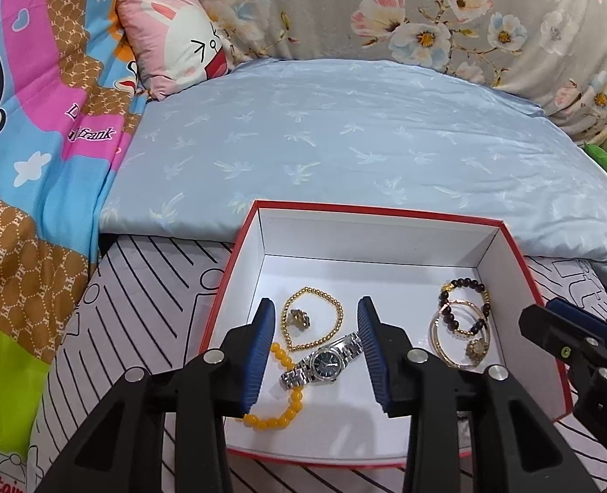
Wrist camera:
| distance from camera to the pink cartoon pillow near (176, 45) (cm) | 52.6 |
| camera-to-light blue folded quilt near (360, 139) distance (cm) | 37.8 |
| the silver watch near (324, 361) observed depth (cm) | 18.5 |
| camera depth of the spot at (322, 195) (cm) | 27.9 |
